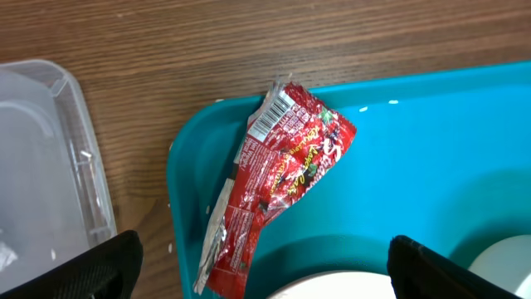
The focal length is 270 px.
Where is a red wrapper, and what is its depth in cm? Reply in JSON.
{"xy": [299, 137], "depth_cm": 17.0}
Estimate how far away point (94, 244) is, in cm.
18.8
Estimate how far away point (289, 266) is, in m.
0.19
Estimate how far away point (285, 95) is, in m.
0.17
